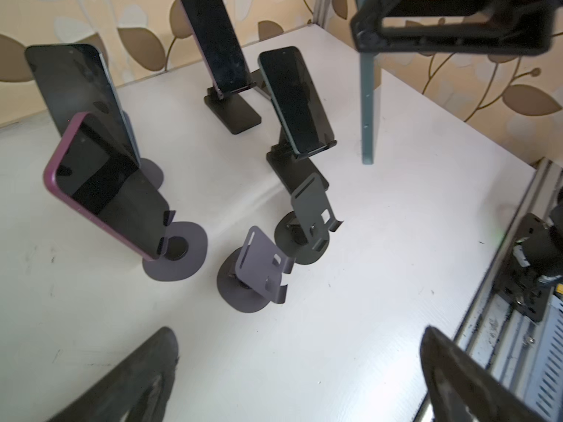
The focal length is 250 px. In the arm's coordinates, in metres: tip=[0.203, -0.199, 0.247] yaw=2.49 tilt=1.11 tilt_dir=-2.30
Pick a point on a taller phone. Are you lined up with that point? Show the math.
Taller phone: at (77, 95)
Going straight down, the gripper lands at: (268, 380)
Offset right in the picture ≈ -0.249 m
Offset up in the picture ≈ 0.255 m
Picture right, in the arm's axes = (cos(yaw), sin(yaw)) = (cos(2.49), sin(2.49)) = (-0.795, 0.606)
Picture up, in the arm's axes = (-sin(yaw), cos(yaw)) = (-0.606, -0.795)
Move = offset right · picture right + offset up · picture up = -0.249 · (-0.795, 0.606) + 0.255 · (-0.606, -0.795) = (0.043, -0.354) m
Target = tip + move = (0.203, -0.199) + (0.043, -0.354) = (0.246, -0.553) m
Distance to move = √(0.043² + (-0.354)²) = 0.357 m
Lined up (within 0.02 m)? 0.357 ≥ 0.02, so no
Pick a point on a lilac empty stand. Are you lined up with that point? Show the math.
Lilac empty stand: at (253, 272)
Going straight down, the gripper lands at: (268, 380)
Offset right in the picture ≈ -0.025 m
Offset up in the picture ≈ 0.089 m
Picture right, in the arm's axes = (cos(yaw), sin(yaw)) = (cos(2.49), sin(2.49)) = (-0.795, 0.606)
Picture up, in the arm's axes = (-sin(yaw), cos(yaw)) = (-0.606, -0.795)
Move = offset right · picture right + offset up · picture up = -0.025 · (-0.795, 0.606) + 0.089 · (-0.606, -0.795) = (-0.034, -0.086) m
Target = tip + move = (0.203, -0.199) + (-0.034, -0.086) = (0.169, -0.285) m
Distance to move = √((-0.034)² + (-0.086)²) = 0.092 m
Lined up (within 0.02 m)? 0.092 ≥ 0.02, so no
